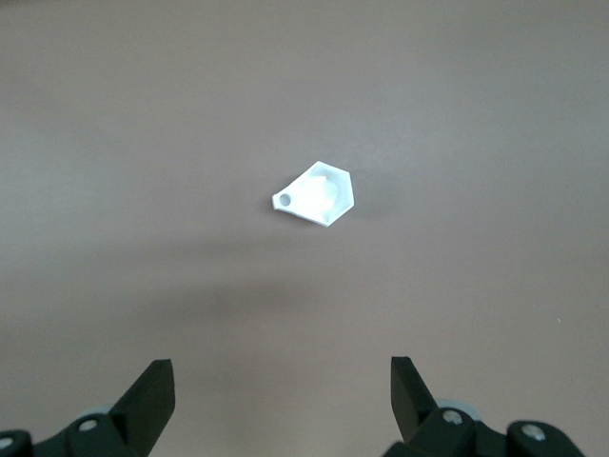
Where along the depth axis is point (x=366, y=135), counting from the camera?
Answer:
Around 58.1 cm.
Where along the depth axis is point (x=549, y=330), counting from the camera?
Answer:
Around 61.0 cm.
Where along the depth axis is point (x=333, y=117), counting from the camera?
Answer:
Around 57.9 cm.
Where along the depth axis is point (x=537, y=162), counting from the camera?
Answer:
Around 58.2 cm.
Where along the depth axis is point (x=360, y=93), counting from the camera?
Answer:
Around 57.5 cm.
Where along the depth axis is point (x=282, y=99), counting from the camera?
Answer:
Around 57.6 cm.
